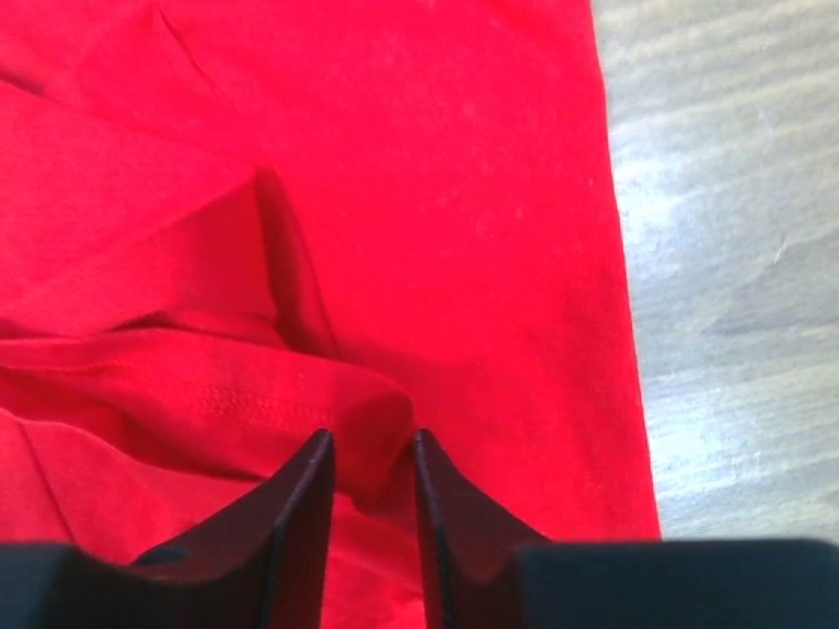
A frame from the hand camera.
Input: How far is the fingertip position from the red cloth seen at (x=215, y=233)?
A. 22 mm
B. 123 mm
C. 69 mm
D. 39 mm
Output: C.
